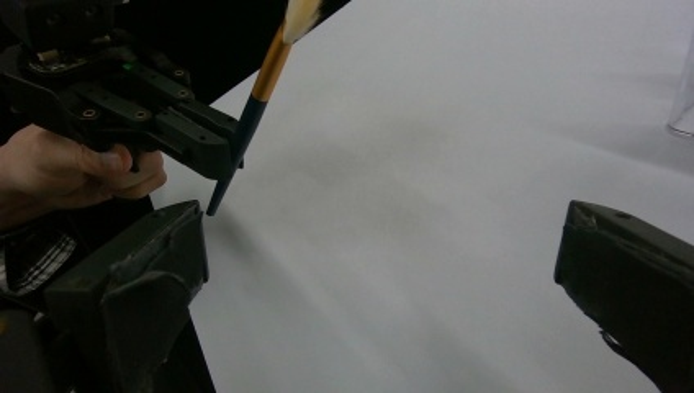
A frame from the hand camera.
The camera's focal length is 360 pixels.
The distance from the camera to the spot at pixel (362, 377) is 19 centimetres.
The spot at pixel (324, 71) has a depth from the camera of 43 centimetres.
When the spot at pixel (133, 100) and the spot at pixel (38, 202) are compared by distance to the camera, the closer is the spot at pixel (133, 100).
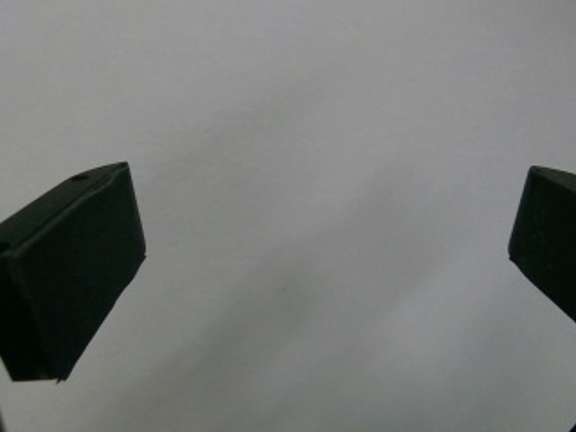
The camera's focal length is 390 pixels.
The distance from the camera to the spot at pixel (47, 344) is 6 centimetres.
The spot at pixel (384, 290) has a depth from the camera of 15 centimetres.
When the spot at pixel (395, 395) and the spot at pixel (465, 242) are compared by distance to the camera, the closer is the spot at pixel (395, 395).
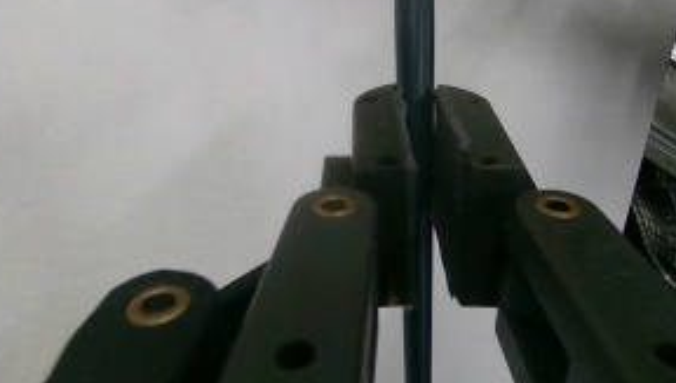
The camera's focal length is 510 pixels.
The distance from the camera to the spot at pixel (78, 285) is 17 centimetres.
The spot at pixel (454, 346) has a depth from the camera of 18 centimetres.
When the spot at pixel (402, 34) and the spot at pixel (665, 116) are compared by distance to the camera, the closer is the spot at pixel (402, 34).
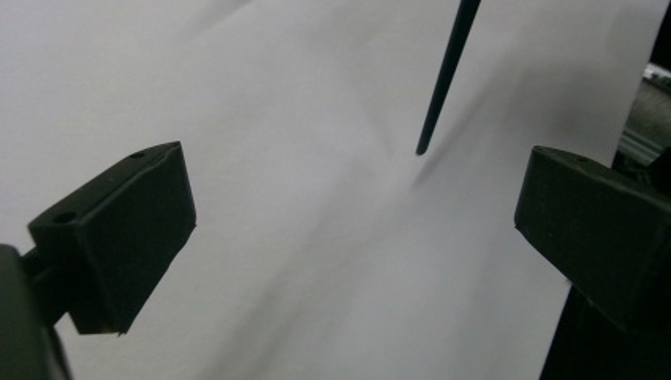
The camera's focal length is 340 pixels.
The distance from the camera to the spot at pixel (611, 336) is 17 centimetres.
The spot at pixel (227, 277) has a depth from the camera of 16 centimetres.
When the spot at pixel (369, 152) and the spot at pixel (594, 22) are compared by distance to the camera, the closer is the spot at pixel (369, 152).
